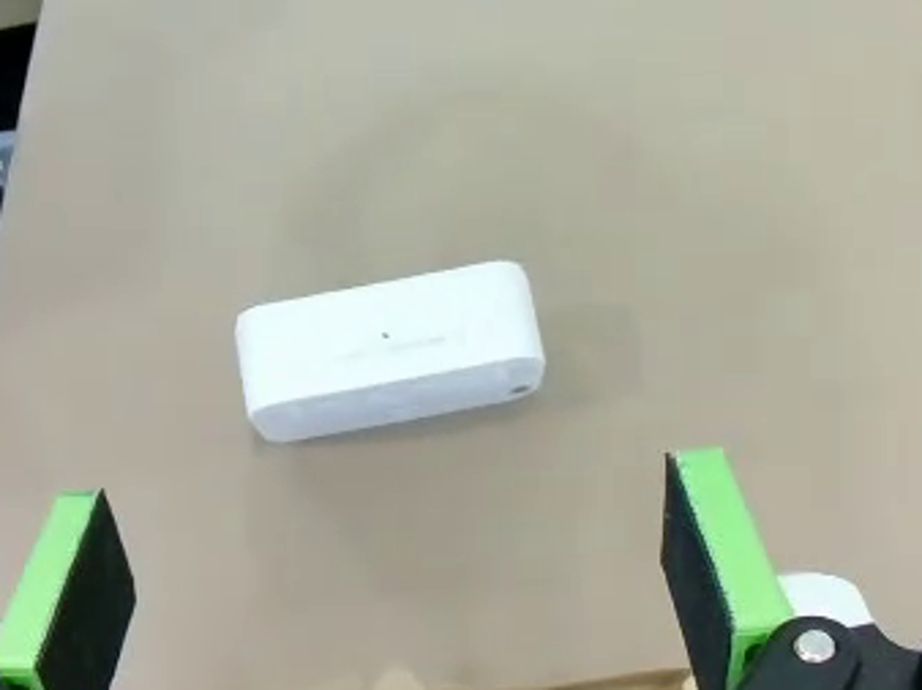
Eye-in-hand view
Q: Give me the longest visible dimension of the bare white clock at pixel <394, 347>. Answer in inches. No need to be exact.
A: I'd say 5 in.
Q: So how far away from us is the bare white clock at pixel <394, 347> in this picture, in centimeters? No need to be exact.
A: The bare white clock at pixel <394, 347> sits about 43 cm away.
